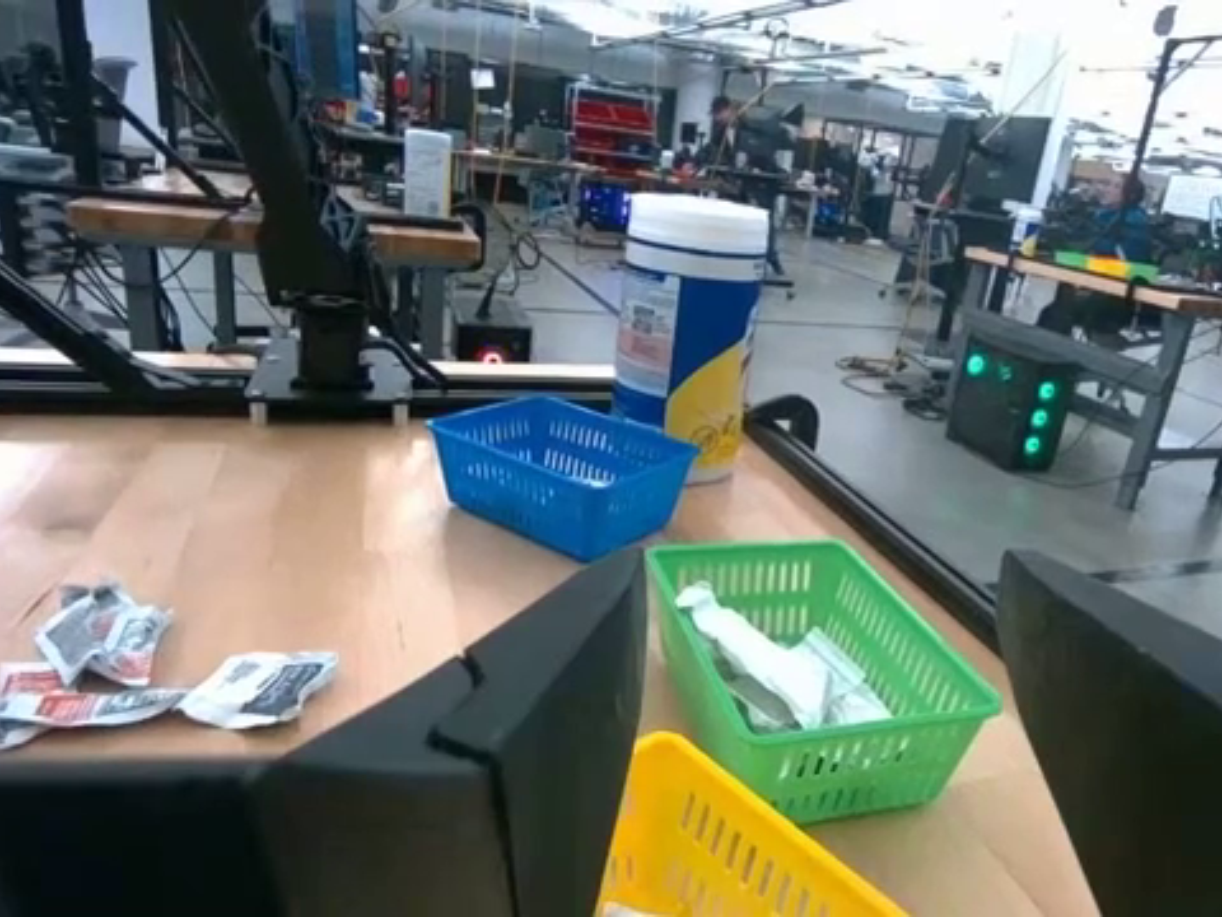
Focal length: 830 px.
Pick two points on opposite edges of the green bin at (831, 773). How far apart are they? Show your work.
Real size ≈ 16.7 cm
Edge pixels: (674, 545), (928, 799)
Size in pixels = sqrt((928 - 674)^2 + (799 - 545)^2) = 359 px
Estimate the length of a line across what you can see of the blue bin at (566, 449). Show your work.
Real size ≈ 18.0 cm
Edge pixels: (435, 420), (671, 516)
Size in pixels = sqrt((671 - 435)^2 + (516 - 420)^2) = 255 px
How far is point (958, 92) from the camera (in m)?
4.191
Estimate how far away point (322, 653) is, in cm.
39.7
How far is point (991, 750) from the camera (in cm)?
41.8
